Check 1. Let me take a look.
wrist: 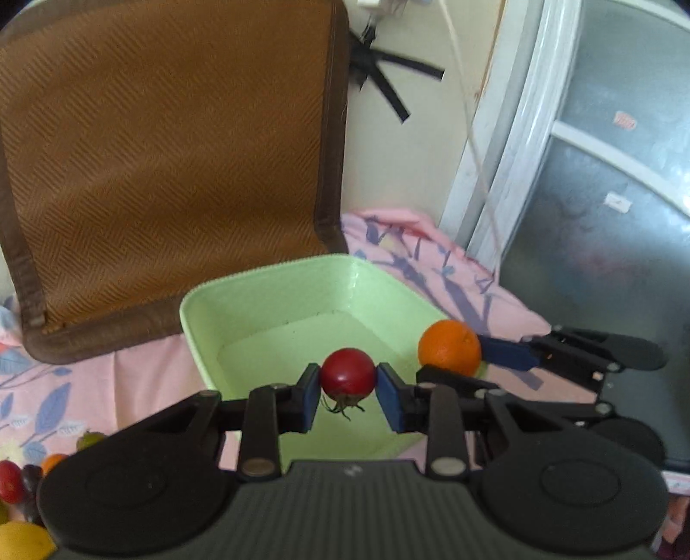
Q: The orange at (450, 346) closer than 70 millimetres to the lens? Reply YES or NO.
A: NO
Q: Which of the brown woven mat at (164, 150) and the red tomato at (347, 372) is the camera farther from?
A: the brown woven mat
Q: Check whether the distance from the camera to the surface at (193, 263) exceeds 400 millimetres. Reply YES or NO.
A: NO
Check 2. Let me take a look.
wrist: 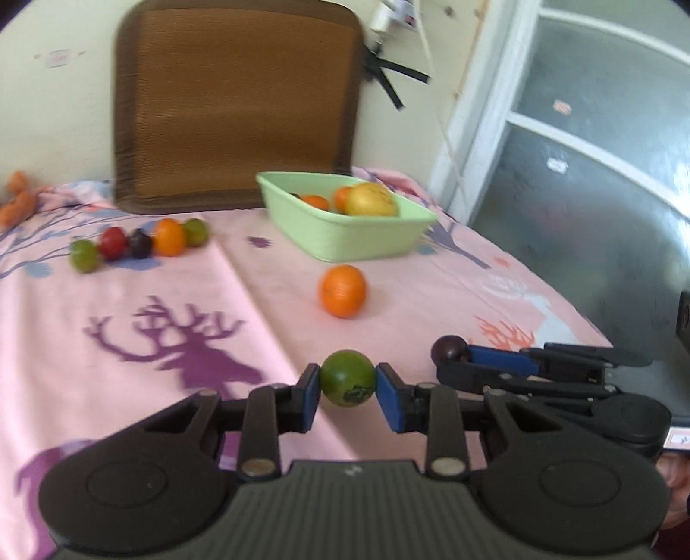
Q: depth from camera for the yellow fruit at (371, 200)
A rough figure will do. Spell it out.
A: three hundred sixty-nine millimetres
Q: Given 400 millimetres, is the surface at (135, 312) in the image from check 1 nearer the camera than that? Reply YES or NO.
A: YES
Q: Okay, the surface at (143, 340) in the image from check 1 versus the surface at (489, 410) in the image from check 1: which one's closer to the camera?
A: the surface at (489, 410) in the image from check 1
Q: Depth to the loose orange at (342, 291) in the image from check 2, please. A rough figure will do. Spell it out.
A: two hundred twenty-five millimetres
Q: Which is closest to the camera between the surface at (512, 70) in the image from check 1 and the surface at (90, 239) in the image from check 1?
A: the surface at (90, 239) in the image from check 1
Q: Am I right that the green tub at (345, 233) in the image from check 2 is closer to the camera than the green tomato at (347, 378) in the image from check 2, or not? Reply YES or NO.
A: NO
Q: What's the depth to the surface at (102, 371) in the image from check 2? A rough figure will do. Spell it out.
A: one hundred thirty-nine millimetres
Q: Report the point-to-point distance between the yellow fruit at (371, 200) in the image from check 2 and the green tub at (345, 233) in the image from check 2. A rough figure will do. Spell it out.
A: one hundred four millimetres
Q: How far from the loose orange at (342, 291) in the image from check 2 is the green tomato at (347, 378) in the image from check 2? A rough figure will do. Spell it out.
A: ninety-three millimetres
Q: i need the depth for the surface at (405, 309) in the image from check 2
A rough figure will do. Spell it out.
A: two hundred seventy-five millimetres
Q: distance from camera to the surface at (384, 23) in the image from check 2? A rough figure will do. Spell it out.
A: three hundred eighty millimetres
